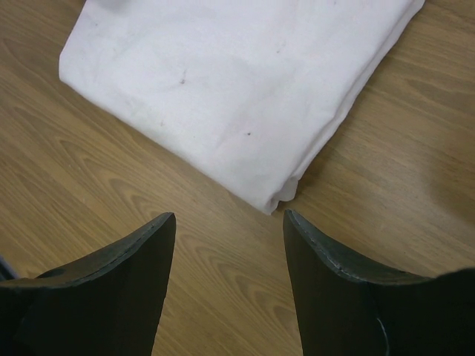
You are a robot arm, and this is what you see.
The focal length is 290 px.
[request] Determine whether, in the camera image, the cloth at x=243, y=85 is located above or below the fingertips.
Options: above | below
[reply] above
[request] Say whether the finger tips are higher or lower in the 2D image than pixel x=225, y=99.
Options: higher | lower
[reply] lower
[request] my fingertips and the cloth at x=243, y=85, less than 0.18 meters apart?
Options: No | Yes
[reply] Yes
